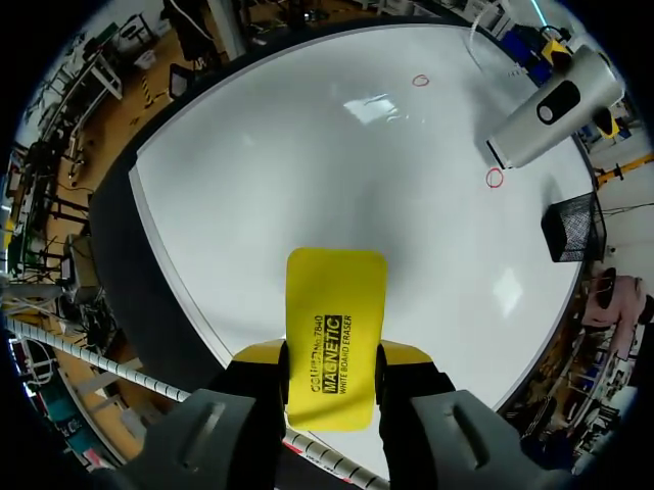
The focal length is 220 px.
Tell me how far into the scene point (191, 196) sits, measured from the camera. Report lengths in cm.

approximately 17.8 centimetres

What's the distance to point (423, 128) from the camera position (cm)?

approximately 19.5 centimetres

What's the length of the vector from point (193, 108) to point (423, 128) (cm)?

approximately 28.1 centimetres

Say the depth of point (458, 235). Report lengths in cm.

approximately 18.6 centimetres

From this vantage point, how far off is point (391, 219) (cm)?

approximately 18.4 centimetres

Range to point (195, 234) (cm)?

approximately 17.6 centimetres

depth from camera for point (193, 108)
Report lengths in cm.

approximately 18.7 centimetres

